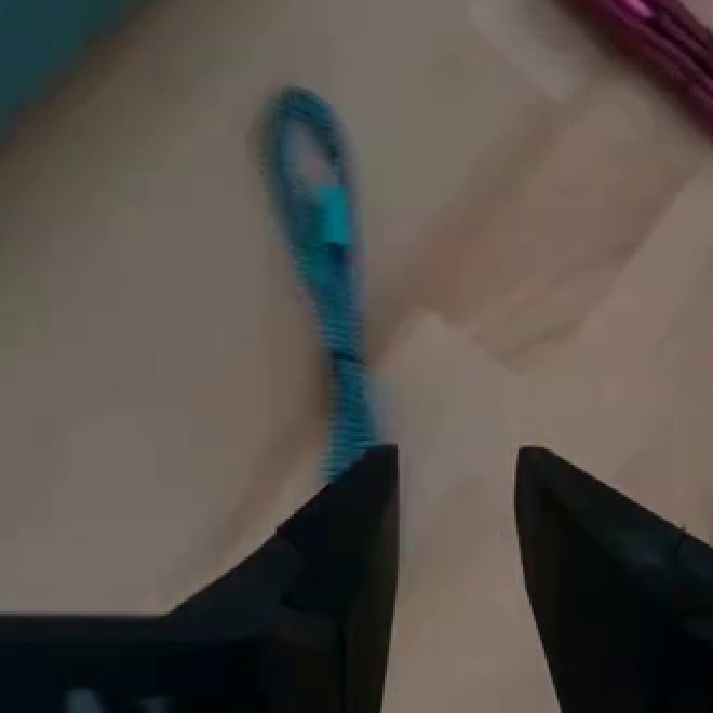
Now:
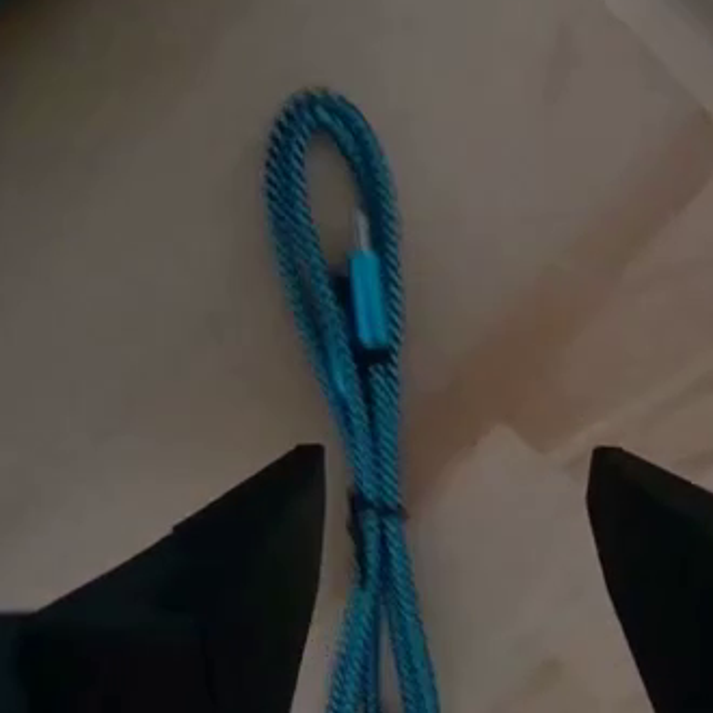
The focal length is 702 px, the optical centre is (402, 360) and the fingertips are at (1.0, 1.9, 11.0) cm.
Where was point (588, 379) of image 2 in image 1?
[482, 278]
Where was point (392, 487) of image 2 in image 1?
[359, 343]
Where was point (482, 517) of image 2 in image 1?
[419, 374]
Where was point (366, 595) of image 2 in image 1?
[346, 419]
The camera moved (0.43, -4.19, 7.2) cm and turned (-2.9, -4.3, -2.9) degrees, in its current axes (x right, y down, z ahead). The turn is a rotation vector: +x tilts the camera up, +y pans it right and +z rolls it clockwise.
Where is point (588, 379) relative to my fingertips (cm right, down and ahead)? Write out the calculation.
Same point in image 1: (482, 278)
Lens distortion: small
Corrected for the turn = (482, 278) rotated by (2.9, 4.3, 2.9) degrees = (542, 246)
Parallax in y = 246 - 379 = -133 px
Pixels from centre = 246 - 360 = -114 px
Depth = (focal length * move down - pixels from centre * move ahead) / parallax = (702 * (-4.19) - (-114) * 7.2) / (-133) = (-2941.38 - (-820.8)) / (-133) = -2120.58 / (-133) = 15.9 cm
Right of the camera = (x - centre x) * depth / focal length = (588 - 402) * 15.9 / 702 = 4.2 cm
Down from the camera = (y - centre y) * depth / focal length = (379 - 360) * 15.9 / 702 = 0.4 cm
Offset = (right, down, depth) - fingertips = (4.2, 0.4, 15.9) - (1.0, 1.9, 11.0) = (3.2, -1.5, 4.9) cm
Would the fingertips close on that exact spot? no
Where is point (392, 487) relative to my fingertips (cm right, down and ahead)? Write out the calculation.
Same point in image 1: (359, 343)
Lens distortion: small
Corrected for the turn = (359, 343) rotated by (2.9, 4.3, 2.9) degrees = (414, 307)
Parallax in y = 307 - 487 = -180 px
Pixels from centre = 307 - 360 = -53 px
Depth = (focal length * move down - pixels from centre * move ahead) / parallax = (702 * (-4.19) - (-53) * 7.2) / (-180) = (-2941.38 - (-381.6)) / (-180) = -2559.78 / (-180) = 14.2 cm
Right of the camera = (x - centre x) * depth / focal length = (392 - 402) * 14.2 / 702 = -0.2 cm
Down from the camera = (y - centre y) * depth / focal length = (487 - 360) * 14.2 / 702 = 2.6 cm
Offset = (right, down, depth) - fingertips = (-0.2, 2.6, 14.2) - (1.0, 1.9, 11.0) = (-1.2, 0.7, 3.2) cm
Would the fingertips close on that exact spot? no
